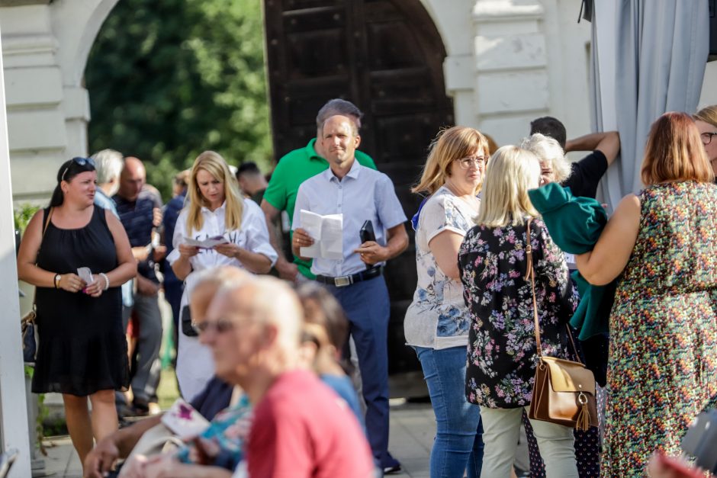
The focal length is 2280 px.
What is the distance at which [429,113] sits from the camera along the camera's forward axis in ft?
56.5

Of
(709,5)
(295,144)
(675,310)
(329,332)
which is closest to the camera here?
(329,332)

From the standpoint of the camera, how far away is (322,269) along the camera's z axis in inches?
496

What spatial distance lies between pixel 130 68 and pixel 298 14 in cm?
3307

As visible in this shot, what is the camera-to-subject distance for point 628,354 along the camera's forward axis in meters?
8.53

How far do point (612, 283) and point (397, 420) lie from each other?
7.62m

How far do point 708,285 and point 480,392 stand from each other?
40.9 inches

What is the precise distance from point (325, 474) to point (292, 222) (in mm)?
8063

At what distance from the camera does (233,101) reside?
163 feet

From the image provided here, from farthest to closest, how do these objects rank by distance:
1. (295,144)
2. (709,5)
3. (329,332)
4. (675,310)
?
1. (295,144)
2. (709,5)
3. (675,310)
4. (329,332)

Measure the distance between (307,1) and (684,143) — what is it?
8904 mm

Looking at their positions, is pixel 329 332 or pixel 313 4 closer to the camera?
pixel 329 332

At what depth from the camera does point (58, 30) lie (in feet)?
53.4

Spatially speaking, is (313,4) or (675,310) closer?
(675,310)

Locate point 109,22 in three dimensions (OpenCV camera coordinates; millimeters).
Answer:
(-5230, -4549, 47844)

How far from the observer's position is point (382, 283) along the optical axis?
1271cm

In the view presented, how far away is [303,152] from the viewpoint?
13617 millimetres

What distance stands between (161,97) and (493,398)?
40897 mm

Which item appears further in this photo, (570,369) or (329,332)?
(570,369)

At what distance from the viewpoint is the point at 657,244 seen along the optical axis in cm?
843

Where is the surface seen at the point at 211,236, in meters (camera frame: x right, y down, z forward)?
(-0.80, -0.01, 12.47)

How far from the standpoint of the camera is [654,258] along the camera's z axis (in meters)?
8.46

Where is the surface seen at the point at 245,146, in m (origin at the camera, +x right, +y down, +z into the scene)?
(-2.50, -2.03, 50.22)
